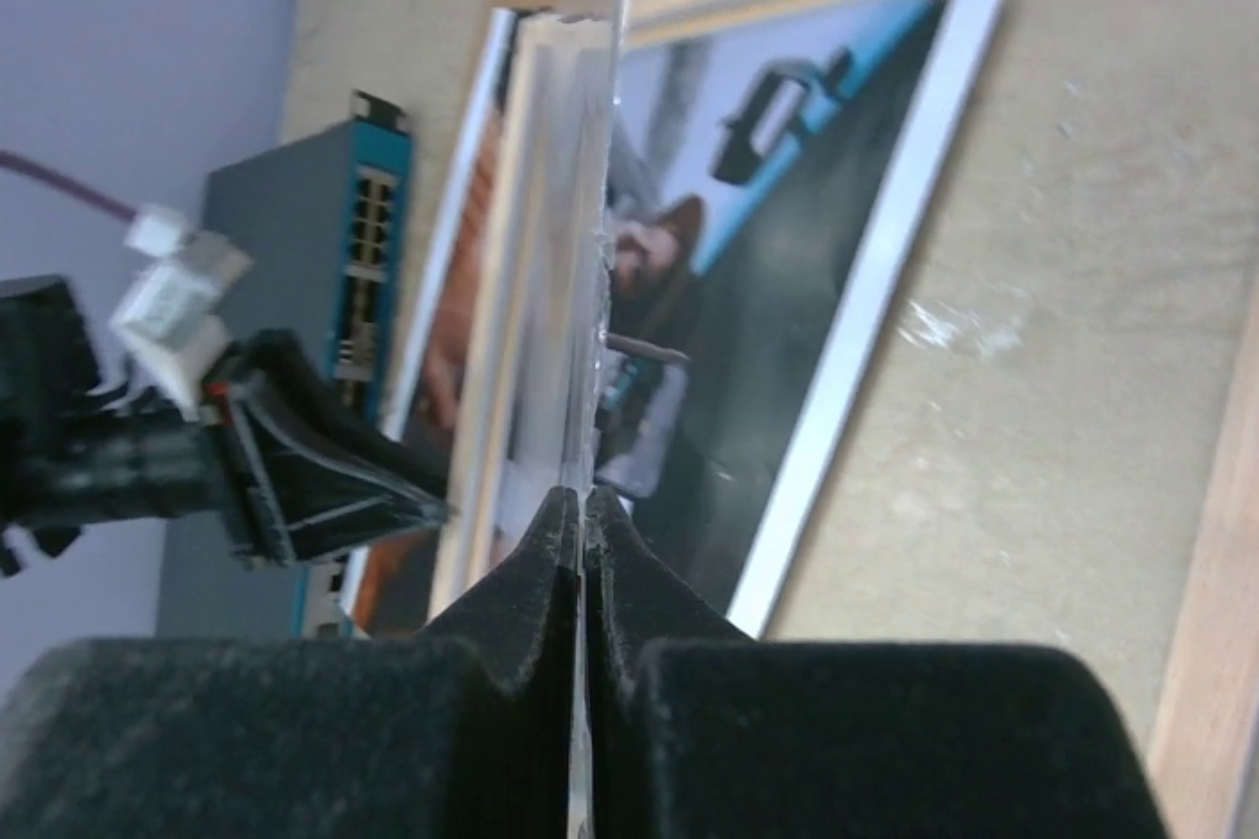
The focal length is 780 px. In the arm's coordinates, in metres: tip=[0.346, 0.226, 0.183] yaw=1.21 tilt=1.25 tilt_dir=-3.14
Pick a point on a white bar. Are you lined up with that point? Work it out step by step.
White bar: at (969, 18)
Spot straight below the gripper: (942, 527)
Offset right in the picture ~ 0.029 m
Offset up in the picture ~ 0.169 m
Picture right, in the arm's axes = (cos(yaw), sin(yaw)) = (cos(1.21), sin(1.21)) = (0.353, 0.936)
Picture up, in the arm's axes = (-sin(yaw), cos(yaw)) = (-0.936, 0.353)
Move = offset right * picture right + offset up * picture up = 0.029 * (0.353, 0.936) + 0.169 * (-0.936, 0.353) = (-0.148, 0.087) m
Target = tip + move = (0.346, 0.226) + (-0.148, 0.087) = (0.198, 0.313) m
Distance to move = sqrt((-0.148)**2 + 0.087**2) = 0.172 m
Lined up (within 0.02 m)? 0.172 >= 0.02, so no
